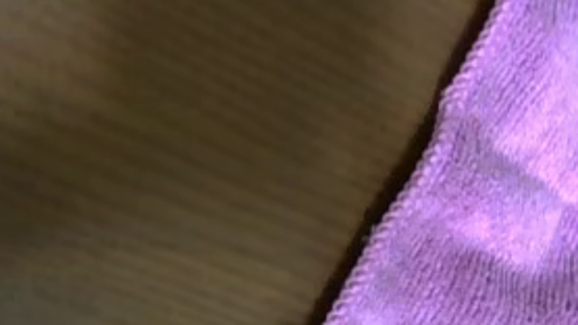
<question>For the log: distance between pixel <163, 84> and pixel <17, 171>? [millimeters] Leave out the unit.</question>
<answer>34</answer>
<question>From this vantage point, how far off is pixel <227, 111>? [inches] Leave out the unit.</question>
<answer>5.6</answer>
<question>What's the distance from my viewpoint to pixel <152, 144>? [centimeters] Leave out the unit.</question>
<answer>13.5</answer>
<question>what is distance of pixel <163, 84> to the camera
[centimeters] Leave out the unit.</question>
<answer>13.5</answer>
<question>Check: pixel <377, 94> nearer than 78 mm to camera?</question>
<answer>no</answer>
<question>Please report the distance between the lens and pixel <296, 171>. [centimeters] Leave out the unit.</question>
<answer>15.1</answer>
